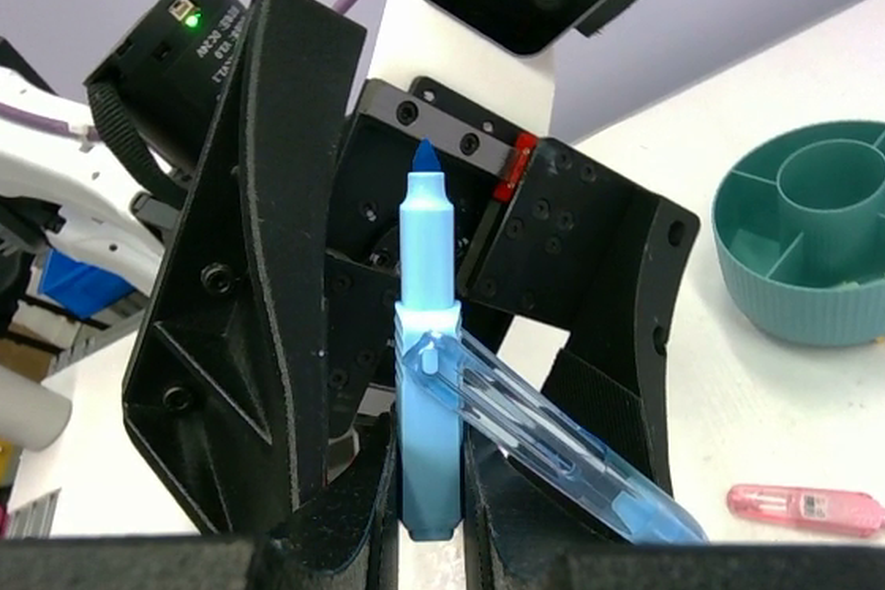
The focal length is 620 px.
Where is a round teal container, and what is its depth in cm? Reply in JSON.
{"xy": [824, 214], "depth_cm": 38.5}
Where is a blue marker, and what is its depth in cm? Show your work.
Position in the image: (430, 307)
Endpoints: (422, 141), (432, 540)
Apparent size = sqrt((432 - 422)^2 + (540 - 141)^2) = 399 px
Actual size: about 7.6 cm
Distance from the camera = focal length * actual size / apparent size = 620 * 7.6 / 399 = 11.8 cm
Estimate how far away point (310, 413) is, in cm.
10.9
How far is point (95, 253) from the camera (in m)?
0.456
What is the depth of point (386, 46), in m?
0.156
